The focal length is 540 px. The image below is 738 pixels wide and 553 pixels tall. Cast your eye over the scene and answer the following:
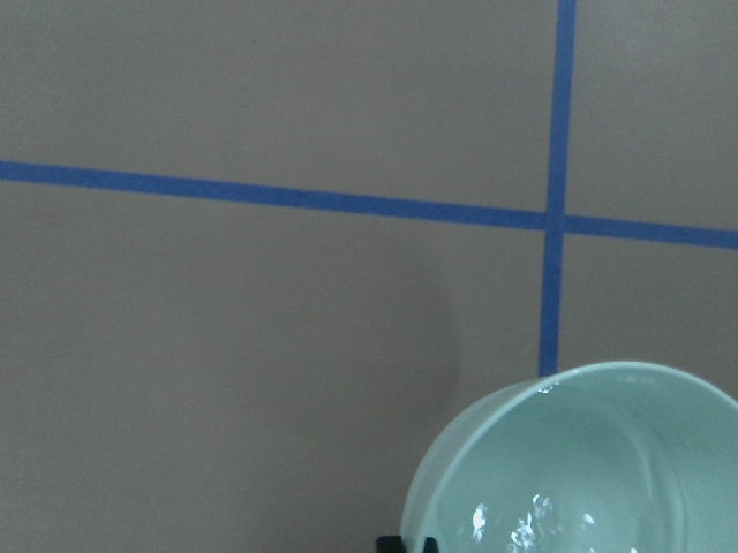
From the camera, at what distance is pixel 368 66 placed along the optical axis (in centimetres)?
28.0

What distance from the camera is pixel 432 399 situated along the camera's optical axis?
27.6cm

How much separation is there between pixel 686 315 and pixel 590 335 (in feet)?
0.176

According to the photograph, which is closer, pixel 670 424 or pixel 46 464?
pixel 670 424

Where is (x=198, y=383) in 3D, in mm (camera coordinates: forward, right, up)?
(270, -86, -53)

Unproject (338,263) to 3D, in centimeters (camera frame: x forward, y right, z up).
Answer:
(27.6, -1.6, 0.8)

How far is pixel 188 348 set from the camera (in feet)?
0.887

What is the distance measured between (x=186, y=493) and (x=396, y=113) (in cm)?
22.2

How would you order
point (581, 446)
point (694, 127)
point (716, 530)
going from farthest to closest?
point (694, 127) > point (581, 446) > point (716, 530)

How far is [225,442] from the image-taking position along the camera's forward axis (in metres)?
0.270

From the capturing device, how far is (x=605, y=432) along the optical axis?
22.5 cm

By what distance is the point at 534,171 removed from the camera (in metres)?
0.283

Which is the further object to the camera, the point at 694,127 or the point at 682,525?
the point at 694,127

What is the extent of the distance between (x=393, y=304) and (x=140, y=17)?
0.197 meters

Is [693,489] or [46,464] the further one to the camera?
[46,464]

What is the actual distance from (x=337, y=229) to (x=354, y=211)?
13 millimetres

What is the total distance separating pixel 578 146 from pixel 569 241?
51 millimetres

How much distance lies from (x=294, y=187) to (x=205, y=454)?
14.3cm

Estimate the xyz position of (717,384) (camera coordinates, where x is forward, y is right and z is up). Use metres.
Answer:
(0.284, 0.186, -0.056)

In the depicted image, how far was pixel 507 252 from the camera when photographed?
28.0 centimetres

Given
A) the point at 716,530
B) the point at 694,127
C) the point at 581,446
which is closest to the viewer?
the point at 716,530

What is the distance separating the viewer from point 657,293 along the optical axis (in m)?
0.284

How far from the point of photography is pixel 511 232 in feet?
0.922
